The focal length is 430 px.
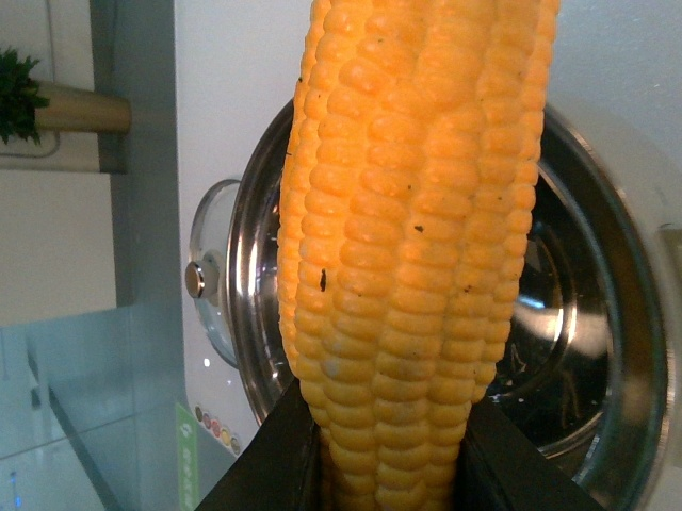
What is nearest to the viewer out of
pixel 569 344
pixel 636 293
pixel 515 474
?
pixel 515 474

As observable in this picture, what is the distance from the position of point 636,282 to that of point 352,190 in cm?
10.2

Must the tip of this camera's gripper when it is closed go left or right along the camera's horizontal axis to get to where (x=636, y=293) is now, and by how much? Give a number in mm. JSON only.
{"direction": "right", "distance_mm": 78}

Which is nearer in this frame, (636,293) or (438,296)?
(438,296)

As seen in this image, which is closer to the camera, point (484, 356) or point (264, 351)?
point (484, 356)

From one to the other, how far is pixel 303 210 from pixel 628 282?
0.347 feet

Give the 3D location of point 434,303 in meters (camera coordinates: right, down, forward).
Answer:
(0.014, 0.007, 0.064)

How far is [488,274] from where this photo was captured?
0.066 metres

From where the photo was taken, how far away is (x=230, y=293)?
298 millimetres

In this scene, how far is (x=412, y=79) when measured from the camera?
0.062m

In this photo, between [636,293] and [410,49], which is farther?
[636,293]

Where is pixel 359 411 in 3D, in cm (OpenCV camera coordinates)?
(0.3, 2.4, 6.7)

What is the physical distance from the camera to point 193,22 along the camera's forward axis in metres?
0.567

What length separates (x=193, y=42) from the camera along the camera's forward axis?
1.873ft

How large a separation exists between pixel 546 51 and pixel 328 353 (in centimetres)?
5.9

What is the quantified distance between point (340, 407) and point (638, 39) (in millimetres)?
260

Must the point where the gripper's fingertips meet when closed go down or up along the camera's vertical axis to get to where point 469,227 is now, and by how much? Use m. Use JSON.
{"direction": "up", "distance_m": 0.027}

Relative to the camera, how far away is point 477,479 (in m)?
0.066

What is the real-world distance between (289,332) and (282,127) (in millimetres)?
186

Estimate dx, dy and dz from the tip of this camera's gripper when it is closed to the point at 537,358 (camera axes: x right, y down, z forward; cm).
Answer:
(10.8, 3.5, 14.8)

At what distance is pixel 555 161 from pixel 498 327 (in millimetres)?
87

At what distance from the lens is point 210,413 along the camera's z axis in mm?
655

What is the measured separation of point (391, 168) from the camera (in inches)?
2.45

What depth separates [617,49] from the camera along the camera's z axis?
0.228 m

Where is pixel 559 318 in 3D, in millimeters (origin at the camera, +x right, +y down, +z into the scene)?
(124, 33, 239)

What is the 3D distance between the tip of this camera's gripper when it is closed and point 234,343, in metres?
0.218

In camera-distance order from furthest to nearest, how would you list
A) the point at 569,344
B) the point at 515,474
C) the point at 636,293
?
1. the point at 569,344
2. the point at 636,293
3. the point at 515,474
